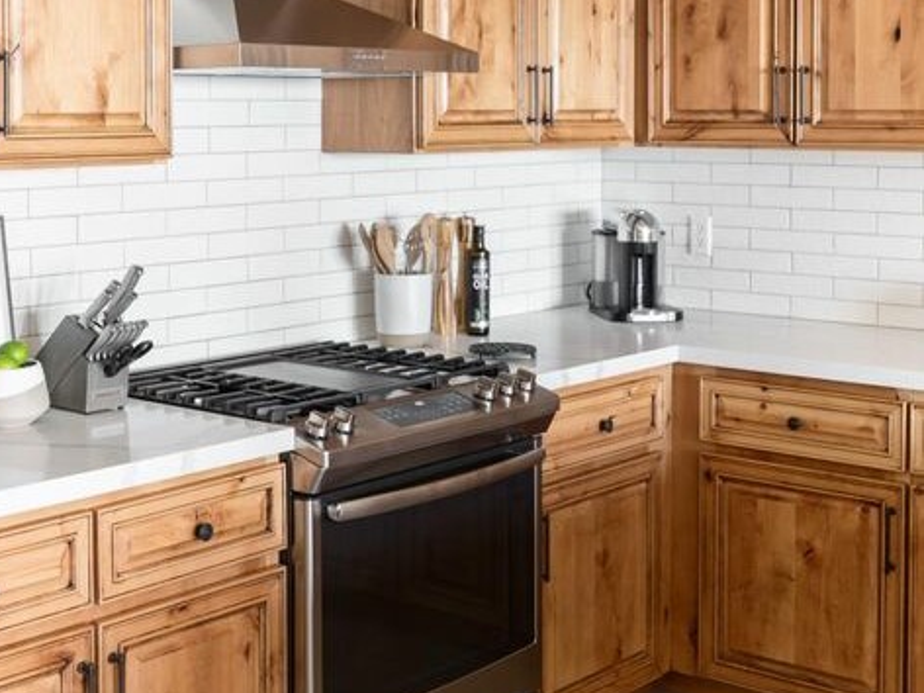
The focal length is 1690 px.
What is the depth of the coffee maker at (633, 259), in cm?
477.3
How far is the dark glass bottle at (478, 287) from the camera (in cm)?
449.6
